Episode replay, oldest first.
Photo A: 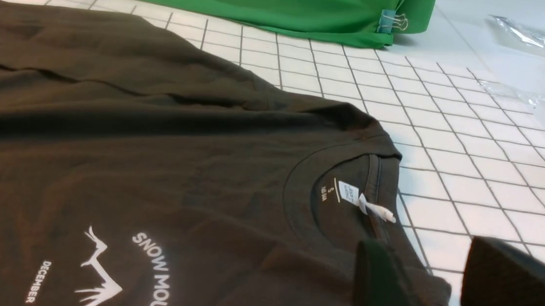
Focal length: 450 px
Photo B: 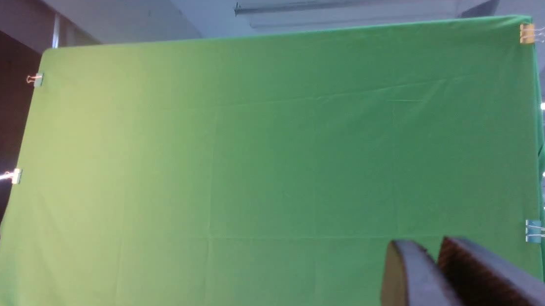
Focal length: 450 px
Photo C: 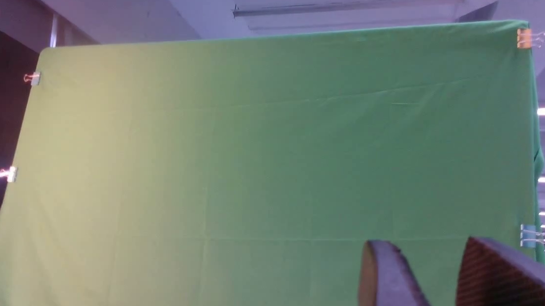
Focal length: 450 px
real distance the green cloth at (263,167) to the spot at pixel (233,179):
4.7 centimetres
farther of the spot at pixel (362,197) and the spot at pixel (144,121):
The spot at pixel (144,121)
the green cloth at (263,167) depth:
64.8 centimetres
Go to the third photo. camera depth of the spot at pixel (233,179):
65.4 centimetres
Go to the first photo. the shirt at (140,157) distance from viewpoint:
34.7 centimetres
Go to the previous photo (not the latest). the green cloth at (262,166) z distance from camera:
64.9 centimetres
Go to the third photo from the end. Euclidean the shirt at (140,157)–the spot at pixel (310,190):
13.5 centimetres
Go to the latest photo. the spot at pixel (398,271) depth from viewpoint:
9.2 centimetres
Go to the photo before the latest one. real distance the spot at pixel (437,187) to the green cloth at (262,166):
23.8 centimetres
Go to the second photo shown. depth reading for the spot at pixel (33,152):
75.7 centimetres
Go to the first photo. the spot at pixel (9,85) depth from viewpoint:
38.5 centimetres
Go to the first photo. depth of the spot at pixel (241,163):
36.1 centimetres
